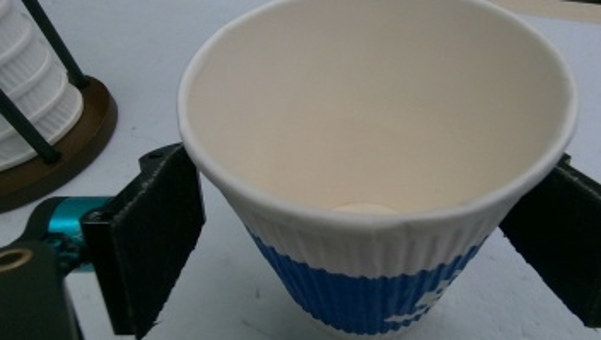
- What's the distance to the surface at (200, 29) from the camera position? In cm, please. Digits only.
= 29.4
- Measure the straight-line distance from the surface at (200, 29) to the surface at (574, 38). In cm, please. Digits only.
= 26.4
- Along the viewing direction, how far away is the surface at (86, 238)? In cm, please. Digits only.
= 6.6
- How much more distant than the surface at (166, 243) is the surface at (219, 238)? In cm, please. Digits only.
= 8.0
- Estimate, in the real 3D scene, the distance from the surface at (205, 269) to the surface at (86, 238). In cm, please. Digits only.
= 9.0
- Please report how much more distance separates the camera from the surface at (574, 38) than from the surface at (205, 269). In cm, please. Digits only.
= 8.3
